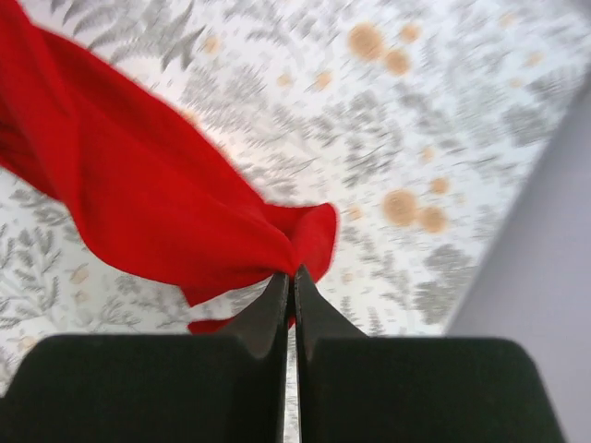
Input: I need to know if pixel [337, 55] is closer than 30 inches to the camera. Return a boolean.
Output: true
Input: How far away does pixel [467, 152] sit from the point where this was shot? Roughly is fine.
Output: 16 inches
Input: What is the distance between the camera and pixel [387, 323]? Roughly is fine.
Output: 15 inches
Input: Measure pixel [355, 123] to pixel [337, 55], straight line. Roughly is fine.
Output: 3 inches
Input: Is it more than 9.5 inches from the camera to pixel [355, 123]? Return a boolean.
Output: true
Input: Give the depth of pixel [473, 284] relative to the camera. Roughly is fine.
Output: 16 inches
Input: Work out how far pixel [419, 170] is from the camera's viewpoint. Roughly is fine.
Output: 16 inches
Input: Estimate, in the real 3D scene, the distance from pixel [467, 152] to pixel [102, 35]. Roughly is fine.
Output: 15 inches
